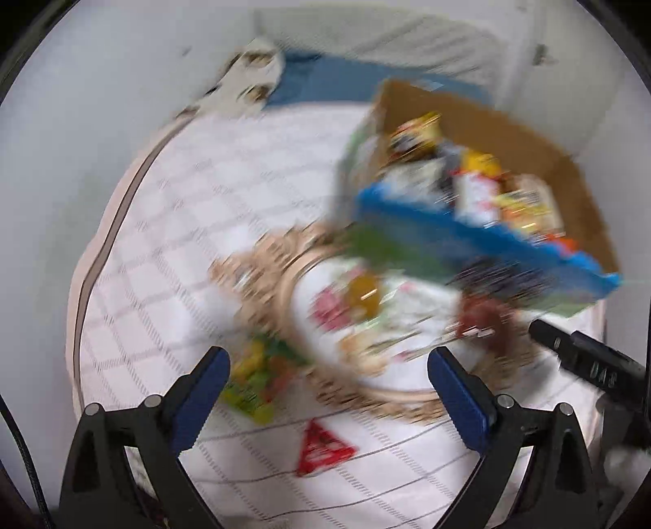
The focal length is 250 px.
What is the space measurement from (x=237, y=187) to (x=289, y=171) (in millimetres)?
67

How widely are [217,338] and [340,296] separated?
0.424ft

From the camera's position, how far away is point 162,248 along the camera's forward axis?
0.245 metres

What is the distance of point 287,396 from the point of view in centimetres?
21.9

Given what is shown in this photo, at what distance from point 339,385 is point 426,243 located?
14.8cm

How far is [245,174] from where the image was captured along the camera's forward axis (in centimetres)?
27.8

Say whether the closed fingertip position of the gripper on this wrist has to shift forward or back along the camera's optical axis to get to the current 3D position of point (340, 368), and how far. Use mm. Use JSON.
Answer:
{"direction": "forward", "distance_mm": 93}

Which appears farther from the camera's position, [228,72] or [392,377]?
[228,72]

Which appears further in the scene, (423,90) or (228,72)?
(228,72)

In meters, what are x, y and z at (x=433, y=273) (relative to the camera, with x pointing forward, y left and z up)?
(0.222, -0.101, 0.001)

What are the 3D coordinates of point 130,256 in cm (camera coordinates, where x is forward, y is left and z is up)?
(24.2, 24.5, 2.3)

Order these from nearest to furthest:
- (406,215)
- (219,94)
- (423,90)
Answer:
1. (406,215)
2. (423,90)
3. (219,94)

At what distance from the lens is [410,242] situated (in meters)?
0.190

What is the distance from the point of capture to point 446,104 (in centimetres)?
26.1

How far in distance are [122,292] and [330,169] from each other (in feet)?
0.982

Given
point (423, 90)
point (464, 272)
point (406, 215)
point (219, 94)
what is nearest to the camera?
point (406, 215)

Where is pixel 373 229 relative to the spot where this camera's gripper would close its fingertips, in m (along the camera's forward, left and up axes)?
(0.057, -0.036, 0.069)

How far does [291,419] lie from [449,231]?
0.707 ft

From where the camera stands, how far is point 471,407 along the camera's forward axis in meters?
0.061

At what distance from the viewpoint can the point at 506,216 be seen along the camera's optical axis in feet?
0.773

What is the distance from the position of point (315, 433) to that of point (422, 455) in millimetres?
112

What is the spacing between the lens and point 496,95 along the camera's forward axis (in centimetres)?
103.3

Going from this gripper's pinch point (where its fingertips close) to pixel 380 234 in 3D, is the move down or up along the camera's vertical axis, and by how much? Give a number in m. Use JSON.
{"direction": "up", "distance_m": 0.066}

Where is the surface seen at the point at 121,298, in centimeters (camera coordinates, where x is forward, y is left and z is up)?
(22.6, 24.7, -2.9)

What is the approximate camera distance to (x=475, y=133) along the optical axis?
0.281 metres

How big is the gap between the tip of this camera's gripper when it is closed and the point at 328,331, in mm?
103

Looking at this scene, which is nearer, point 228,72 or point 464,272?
point 464,272
